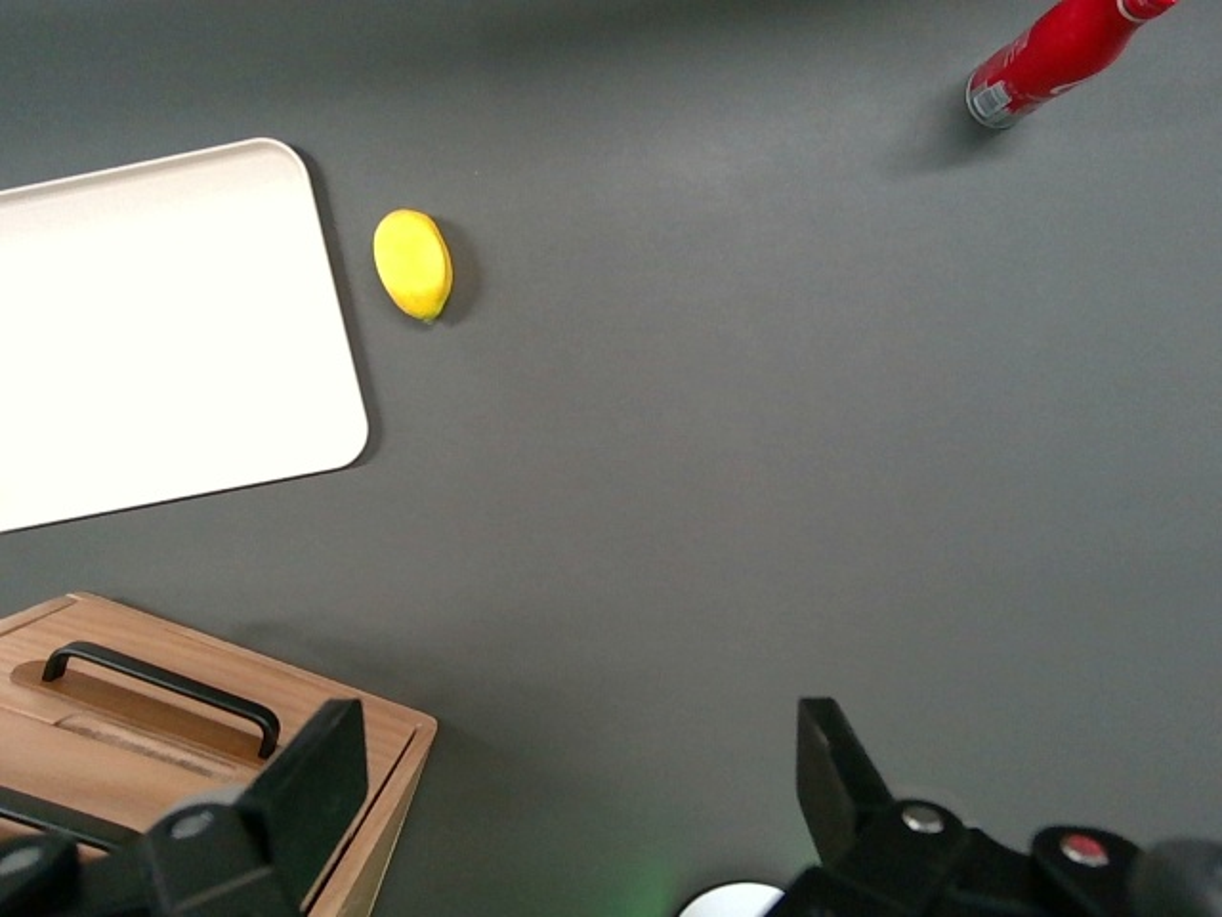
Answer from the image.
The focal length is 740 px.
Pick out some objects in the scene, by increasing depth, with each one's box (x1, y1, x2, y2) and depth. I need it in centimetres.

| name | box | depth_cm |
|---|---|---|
| red bottle | [966, 0, 1176, 128] | 44.8 |
| wooden box | [0, 592, 437, 917] | 48.8 |
| yellow lemon | [372, 210, 453, 323] | 56.3 |
| white tray | [0, 139, 369, 531] | 60.9 |

